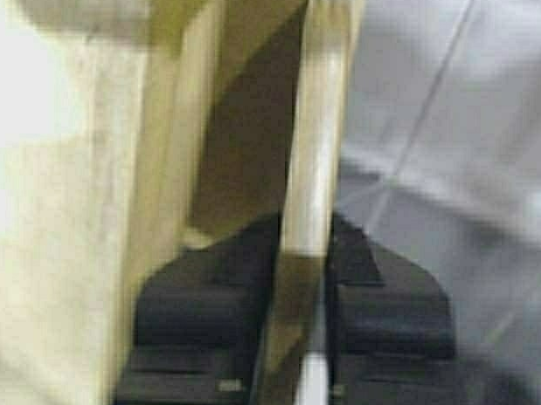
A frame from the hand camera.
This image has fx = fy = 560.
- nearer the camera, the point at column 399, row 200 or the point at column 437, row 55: The point at column 437, row 55
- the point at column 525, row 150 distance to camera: 79 cm
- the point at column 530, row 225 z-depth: 84 cm
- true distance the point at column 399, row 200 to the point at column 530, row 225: 20 cm
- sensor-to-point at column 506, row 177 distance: 82 cm
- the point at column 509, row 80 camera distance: 76 cm
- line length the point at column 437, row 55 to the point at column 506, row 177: 21 cm
